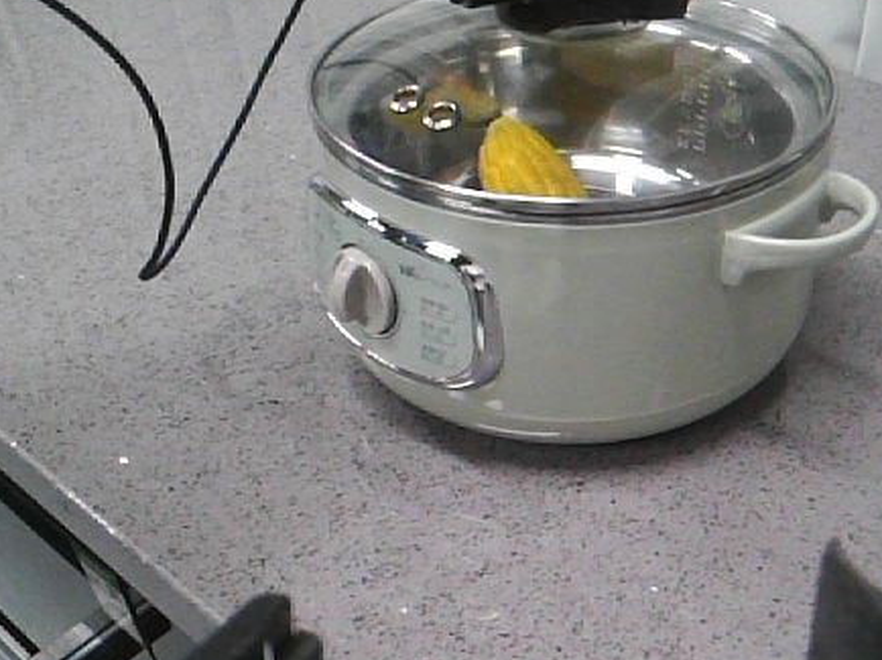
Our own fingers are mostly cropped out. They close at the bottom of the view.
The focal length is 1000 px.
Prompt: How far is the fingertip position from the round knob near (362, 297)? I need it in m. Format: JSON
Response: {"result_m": 0.322}

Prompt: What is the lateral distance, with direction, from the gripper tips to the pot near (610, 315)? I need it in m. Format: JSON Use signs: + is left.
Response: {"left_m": -0.024}

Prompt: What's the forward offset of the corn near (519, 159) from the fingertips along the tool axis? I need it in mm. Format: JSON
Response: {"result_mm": 406}

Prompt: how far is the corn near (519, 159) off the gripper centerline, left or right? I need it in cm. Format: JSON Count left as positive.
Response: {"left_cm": 1.6}

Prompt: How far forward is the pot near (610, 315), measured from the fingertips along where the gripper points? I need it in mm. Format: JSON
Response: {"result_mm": 286}

